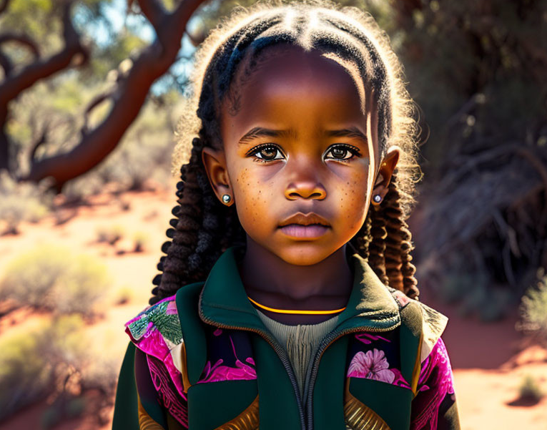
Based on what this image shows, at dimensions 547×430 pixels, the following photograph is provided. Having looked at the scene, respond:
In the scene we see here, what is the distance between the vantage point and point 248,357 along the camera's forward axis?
4.33ft

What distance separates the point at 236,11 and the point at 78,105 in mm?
17145

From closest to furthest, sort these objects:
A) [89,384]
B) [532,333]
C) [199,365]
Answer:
[199,365] < [89,384] < [532,333]

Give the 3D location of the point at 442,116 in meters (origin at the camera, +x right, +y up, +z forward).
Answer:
(1.93, 1.13, 6.46)

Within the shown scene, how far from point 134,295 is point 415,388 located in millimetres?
5241

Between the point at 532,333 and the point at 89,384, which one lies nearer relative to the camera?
the point at 89,384

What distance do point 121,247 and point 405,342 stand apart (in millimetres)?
7776

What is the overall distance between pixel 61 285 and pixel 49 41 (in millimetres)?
12467

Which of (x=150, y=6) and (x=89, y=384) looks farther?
(x=150, y=6)

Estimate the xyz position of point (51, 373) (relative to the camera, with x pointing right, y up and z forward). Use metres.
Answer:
(-1.78, -1.28, 4.45)

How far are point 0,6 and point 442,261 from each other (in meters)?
10.3

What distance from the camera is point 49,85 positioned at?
20.5m

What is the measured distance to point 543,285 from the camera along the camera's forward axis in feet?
16.8

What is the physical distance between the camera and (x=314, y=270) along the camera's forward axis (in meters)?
1.51

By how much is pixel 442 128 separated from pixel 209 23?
5.16 metres

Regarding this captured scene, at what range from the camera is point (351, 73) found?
1348mm

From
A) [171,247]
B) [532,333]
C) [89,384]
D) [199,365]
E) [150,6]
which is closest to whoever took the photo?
[199,365]

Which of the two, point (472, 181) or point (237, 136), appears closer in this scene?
point (237, 136)

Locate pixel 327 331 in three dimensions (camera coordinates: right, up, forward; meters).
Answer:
(0.14, -0.29, 1.41)

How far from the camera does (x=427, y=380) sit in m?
1.41

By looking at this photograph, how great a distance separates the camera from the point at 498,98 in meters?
6.07

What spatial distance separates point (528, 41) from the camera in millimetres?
5642

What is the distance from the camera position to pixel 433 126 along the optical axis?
646 centimetres
